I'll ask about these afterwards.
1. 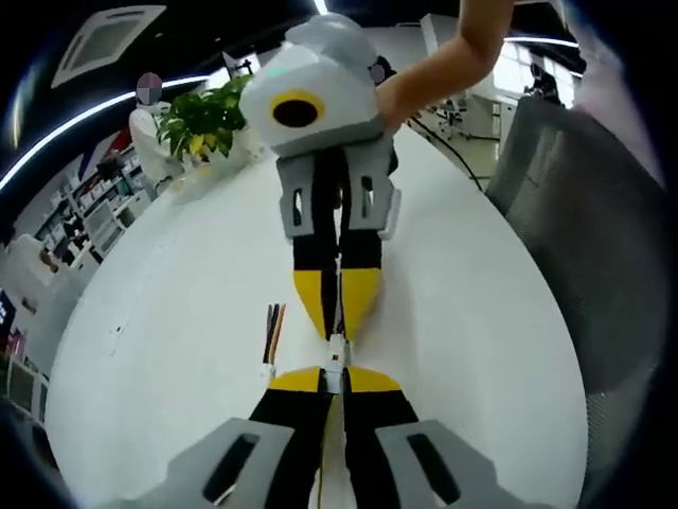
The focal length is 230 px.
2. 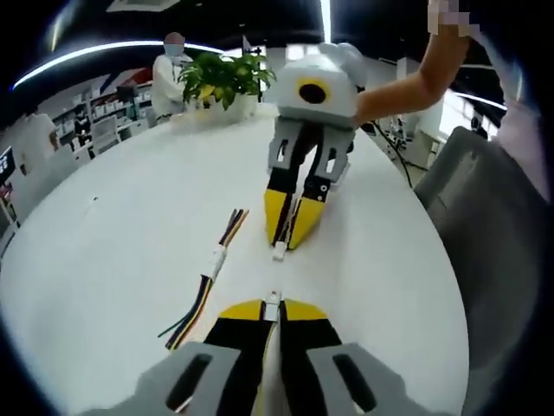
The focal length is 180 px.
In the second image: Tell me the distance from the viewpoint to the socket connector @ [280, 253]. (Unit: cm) 16.2
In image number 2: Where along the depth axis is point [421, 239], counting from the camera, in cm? 17.8
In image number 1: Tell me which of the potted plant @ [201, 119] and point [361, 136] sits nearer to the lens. point [361, 136]
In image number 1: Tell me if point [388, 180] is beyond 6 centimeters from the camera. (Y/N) Y.
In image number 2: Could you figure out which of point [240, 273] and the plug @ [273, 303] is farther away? point [240, 273]
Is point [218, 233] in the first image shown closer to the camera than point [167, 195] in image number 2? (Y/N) N.
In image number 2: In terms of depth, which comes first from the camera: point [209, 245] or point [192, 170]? point [209, 245]
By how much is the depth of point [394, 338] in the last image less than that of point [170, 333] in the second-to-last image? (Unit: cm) 11.7
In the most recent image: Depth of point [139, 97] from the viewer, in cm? 328.7
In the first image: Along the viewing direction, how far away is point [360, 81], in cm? 9.1
